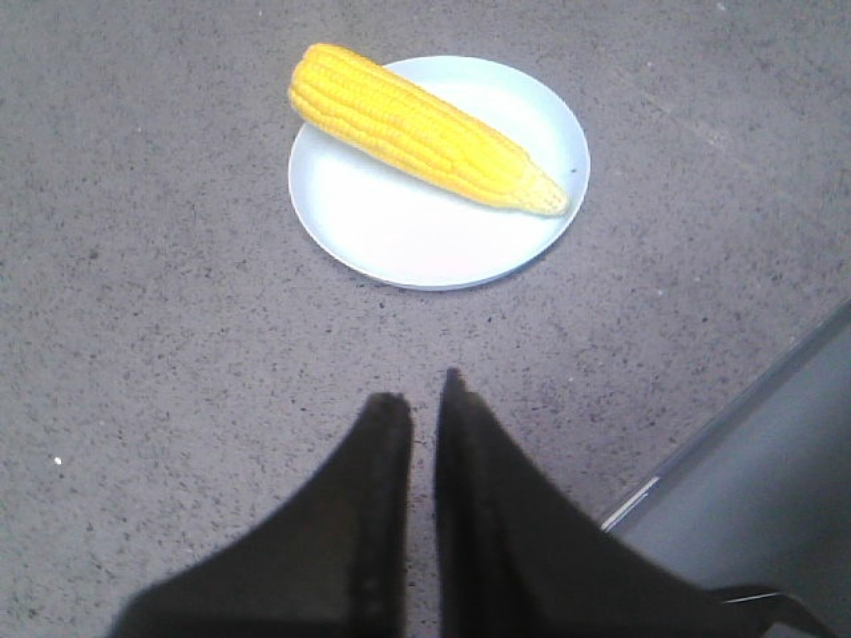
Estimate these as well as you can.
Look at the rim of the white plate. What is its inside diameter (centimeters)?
17
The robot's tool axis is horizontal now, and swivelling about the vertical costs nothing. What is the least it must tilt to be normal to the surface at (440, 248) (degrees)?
87
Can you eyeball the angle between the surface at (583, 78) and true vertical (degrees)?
90
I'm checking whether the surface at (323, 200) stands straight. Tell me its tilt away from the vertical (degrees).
66
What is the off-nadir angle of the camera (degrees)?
29
